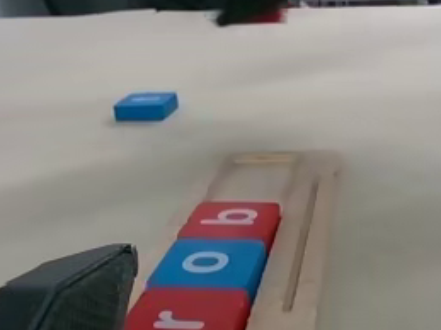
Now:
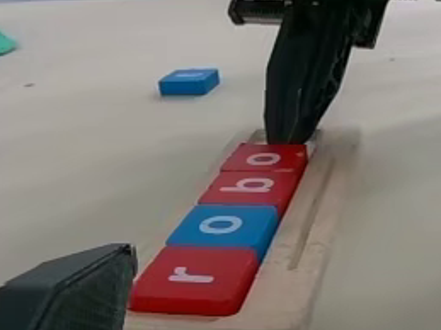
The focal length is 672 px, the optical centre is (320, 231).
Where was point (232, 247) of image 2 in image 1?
[221, 287]
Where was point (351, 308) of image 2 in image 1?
out of view
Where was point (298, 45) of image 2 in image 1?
moved
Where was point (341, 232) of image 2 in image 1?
[331, 266]
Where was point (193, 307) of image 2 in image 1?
out of view
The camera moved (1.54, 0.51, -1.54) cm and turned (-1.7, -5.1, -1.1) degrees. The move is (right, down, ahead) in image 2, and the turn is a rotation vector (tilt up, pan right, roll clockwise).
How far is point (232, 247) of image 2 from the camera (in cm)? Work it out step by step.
Same point in image 1: (221, 287)
Lens distortion: small
Corrected for the turn = (221, 287) rotated by (1.7, 5.1, 1.1) degrees = (281, 265)
Parallax in x = 281 − 232 = 49 px
Pixels from centre = 281 − 320 = -39 px
Depth = (focal length × move right − pixels from centre × move ahead) / parallax = (672 × 1.54 − (-39) × (-1.54)) / 49 = (1034.88 − 60.06) / 49 = 974.82 / 49 = 19.9 cm
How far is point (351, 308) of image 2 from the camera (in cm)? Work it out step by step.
Same point in image 1: out of view, so can't triangulate
Depth by eye ≈ 19.3 cm
